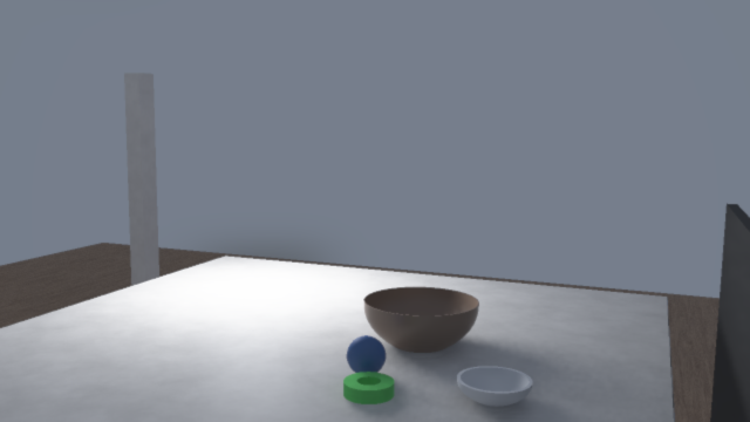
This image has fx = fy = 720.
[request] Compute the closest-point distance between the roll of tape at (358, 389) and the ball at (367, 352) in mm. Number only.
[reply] 13
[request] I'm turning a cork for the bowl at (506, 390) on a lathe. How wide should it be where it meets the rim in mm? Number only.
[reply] 89
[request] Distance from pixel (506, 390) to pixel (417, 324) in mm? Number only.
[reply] 176
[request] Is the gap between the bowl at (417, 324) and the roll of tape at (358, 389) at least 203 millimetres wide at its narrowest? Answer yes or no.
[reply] no
